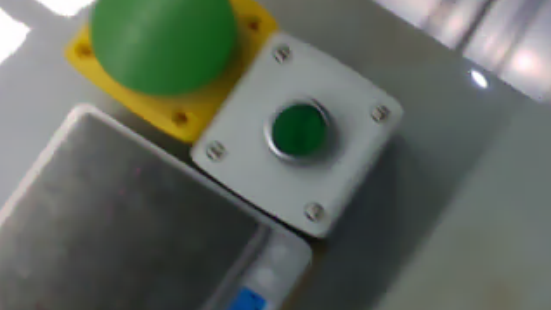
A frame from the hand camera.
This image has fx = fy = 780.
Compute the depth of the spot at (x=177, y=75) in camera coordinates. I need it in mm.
Around 332 mm

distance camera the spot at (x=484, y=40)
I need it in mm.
Around 410 mm

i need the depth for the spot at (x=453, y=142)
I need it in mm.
Around 403 mm

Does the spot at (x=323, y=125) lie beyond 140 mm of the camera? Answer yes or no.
Yes

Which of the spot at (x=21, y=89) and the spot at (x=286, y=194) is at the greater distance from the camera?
The spot at (x=21, y=89)

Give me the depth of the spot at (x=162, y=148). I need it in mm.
Around 386 mm

